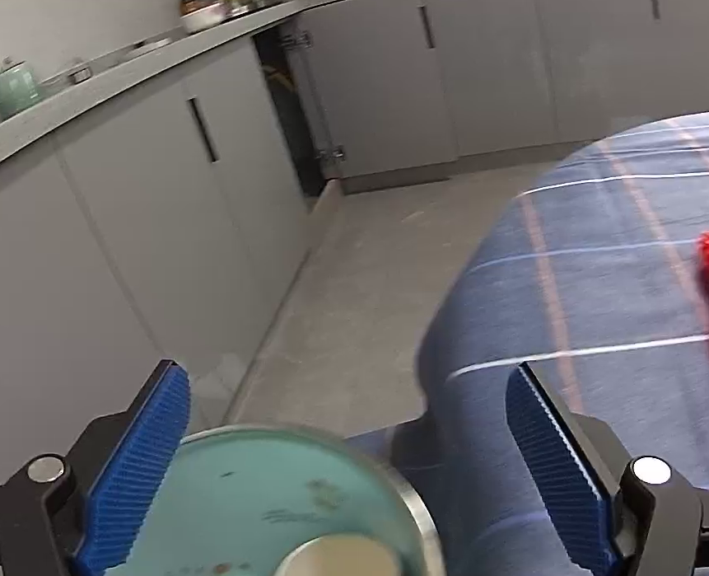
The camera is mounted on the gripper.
- Estimate the distance between the camera and the surface at (457, 408). A rough figure will do. Don't use digits.
- Twenty-five centimetres
- Estimate the distance between the camera and the surface at (228, 361). A rough figure will do. Don't use digits.
- One hundred eight centimetres
- Estimate the distance between the camera and the surface at (482, 142). A rough figure will do. Don't use digits.
- One hundred seventy-seven centimetres
